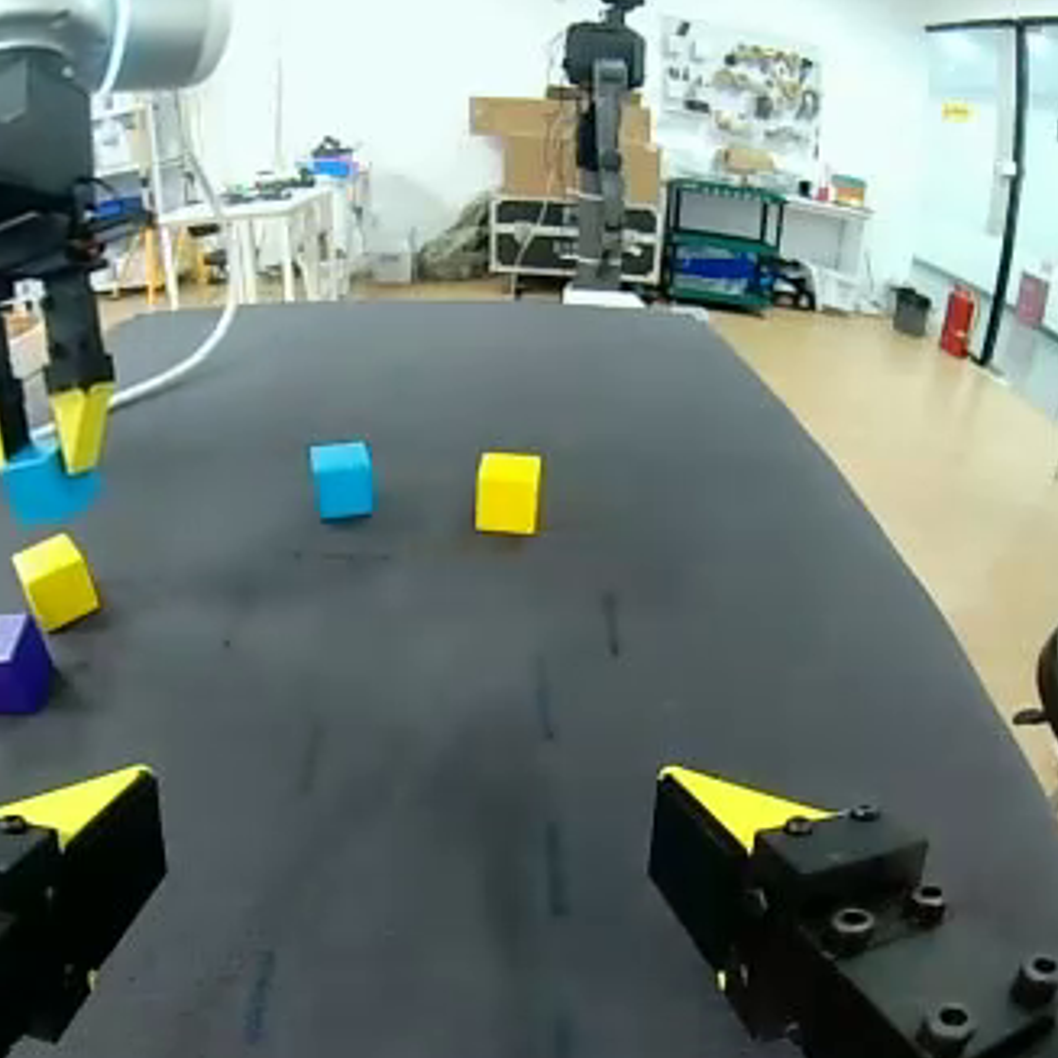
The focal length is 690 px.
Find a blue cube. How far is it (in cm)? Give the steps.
Position in the image: (338, 480)
Opposite edges: (338, 445), (348, 522)
Size in the image = √((348 − 338)² + (522 − 445)²) = 78 px
True size ≈ 4.1 cm
Depth = focal length × true size ÷ size in the image = 690 × 4.1 ÷ 78 = 36.3 cm
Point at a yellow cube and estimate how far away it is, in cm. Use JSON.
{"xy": [512, 493], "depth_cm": 34.0}
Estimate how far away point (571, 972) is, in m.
0.161
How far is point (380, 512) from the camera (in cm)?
36.6
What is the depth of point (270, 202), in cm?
220.4
